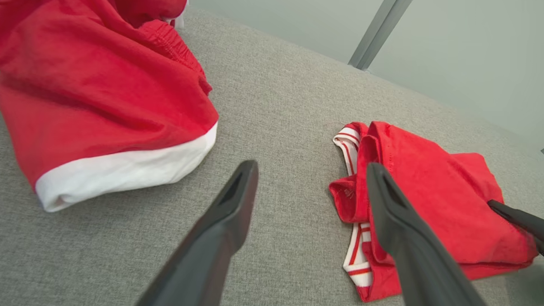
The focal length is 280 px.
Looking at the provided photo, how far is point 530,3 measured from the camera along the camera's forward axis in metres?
0.568

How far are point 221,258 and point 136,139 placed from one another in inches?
4.28

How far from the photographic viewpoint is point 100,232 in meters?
0.164

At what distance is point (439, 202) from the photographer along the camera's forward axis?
242 millimetres

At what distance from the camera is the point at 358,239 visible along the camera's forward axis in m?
0.213

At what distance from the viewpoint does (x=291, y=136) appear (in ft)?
0.850

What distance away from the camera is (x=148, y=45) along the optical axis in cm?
19.2

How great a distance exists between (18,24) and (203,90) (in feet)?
0.368

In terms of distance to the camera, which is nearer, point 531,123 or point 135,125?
point 135,125

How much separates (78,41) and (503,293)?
0.389m

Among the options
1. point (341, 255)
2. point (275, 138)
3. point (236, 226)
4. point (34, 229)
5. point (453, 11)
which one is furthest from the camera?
point (453, 11)

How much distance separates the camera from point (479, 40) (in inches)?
25.32

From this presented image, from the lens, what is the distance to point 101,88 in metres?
0.169

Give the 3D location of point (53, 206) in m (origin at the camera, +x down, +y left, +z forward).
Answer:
(0.025, 0.100, 0.133)

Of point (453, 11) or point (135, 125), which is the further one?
point (453, 11)

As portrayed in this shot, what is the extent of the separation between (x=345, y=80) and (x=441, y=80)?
1.723ft

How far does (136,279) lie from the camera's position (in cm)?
15.7

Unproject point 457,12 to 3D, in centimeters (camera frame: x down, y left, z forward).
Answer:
(-33.9, -44.1, 60.2)

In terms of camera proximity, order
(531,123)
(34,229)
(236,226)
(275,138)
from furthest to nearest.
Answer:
1. (531,123)
2. (275,138)
3. (34,229)
4. (236,226)

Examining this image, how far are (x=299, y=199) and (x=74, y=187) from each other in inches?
5.62

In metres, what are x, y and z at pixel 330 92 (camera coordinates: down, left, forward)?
(-0.076, -0.074, 0.338)

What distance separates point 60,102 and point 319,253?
191 mm

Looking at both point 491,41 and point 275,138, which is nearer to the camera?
point 275,138
